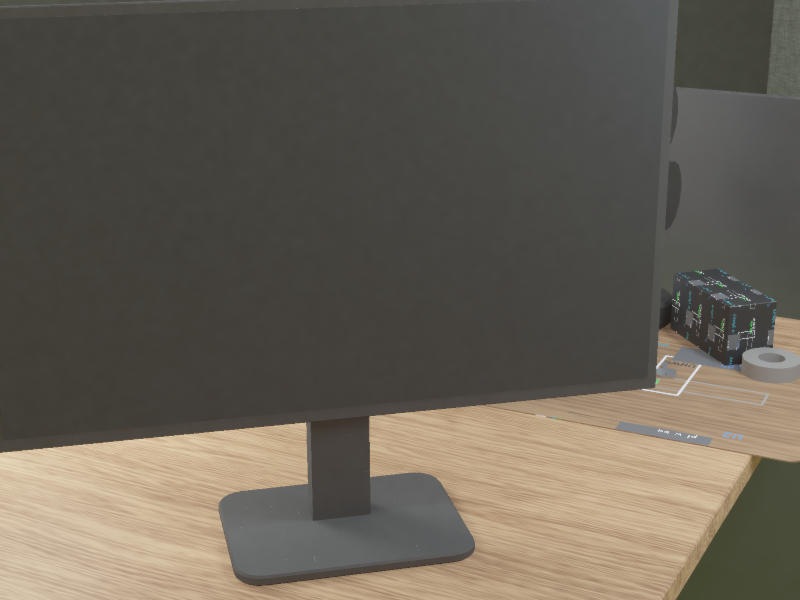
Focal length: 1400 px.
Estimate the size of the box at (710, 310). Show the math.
Physical size ~ 15.0 cm
Opposite edges: (673, 290), (772, 345)
Size in pixels = sqrt((772 - 673)**2 + (345 - 290)**2) = 113 px
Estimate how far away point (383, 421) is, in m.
1.545
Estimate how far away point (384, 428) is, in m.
1.527
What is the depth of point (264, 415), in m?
1.250
